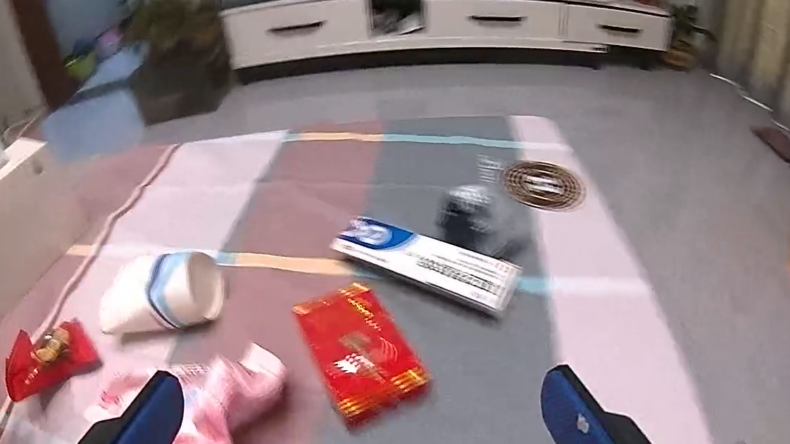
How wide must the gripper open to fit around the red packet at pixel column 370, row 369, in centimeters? That'd be about 5.4 centimeters.
